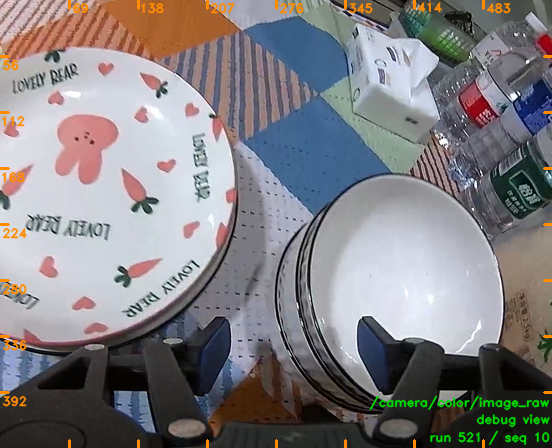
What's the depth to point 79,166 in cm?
Approximately 20.2cm
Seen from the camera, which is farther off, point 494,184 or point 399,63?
Point 399,63
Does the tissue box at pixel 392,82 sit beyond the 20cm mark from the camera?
Yes
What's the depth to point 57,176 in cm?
Approximately 19.2cm
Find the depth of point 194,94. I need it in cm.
Approximately 23.2cm
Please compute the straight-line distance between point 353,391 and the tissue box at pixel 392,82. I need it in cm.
Approximately 31.7cm
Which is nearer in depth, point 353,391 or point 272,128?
Point 353,391
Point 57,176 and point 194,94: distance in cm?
Approximately 10.5cm
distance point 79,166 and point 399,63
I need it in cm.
Approximately 34.2cm
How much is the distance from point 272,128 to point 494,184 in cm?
Approximately 22.7cm
